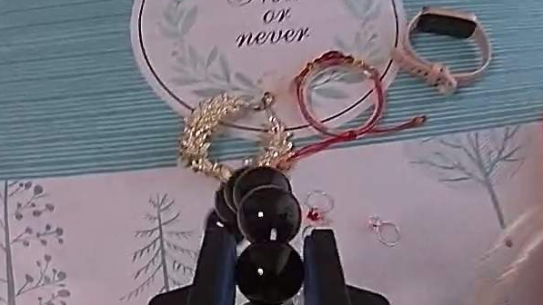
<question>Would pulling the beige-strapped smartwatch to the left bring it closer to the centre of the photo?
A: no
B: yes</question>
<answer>B</answer>
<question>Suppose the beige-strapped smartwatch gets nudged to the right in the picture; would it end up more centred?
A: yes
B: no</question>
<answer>B</answer>
